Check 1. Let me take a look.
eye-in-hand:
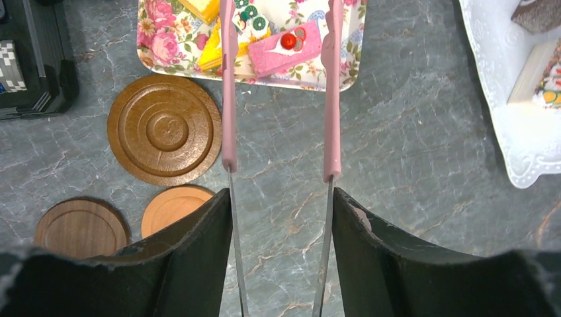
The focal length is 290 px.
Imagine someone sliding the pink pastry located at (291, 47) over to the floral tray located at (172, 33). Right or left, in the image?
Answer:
left
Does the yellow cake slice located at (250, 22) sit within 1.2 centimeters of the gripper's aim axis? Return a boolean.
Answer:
false
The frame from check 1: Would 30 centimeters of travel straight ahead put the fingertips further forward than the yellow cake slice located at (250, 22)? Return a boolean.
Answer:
true
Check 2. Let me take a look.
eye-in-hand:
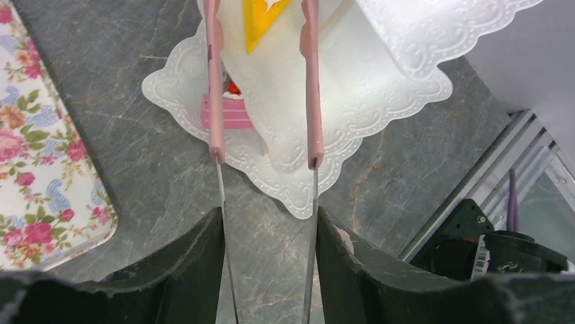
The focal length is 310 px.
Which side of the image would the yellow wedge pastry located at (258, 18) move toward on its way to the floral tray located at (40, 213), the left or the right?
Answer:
left
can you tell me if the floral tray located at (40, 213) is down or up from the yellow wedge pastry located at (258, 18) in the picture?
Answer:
down
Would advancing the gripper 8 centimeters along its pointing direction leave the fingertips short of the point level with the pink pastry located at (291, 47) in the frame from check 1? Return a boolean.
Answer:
true
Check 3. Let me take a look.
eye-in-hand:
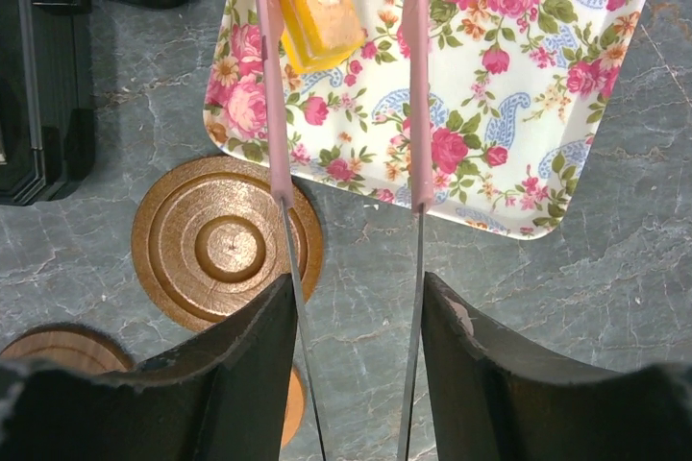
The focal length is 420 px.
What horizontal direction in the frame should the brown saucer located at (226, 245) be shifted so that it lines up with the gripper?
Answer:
right
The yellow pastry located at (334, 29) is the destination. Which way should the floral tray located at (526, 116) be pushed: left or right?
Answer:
left
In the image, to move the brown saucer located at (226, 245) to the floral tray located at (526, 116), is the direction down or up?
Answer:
up
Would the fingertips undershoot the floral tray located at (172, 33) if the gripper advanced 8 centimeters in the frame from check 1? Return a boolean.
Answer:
true
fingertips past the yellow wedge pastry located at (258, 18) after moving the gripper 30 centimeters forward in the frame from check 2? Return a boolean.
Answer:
true
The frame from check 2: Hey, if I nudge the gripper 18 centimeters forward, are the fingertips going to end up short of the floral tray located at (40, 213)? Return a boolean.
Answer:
false
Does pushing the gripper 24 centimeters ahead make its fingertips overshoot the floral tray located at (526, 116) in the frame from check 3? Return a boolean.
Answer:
true
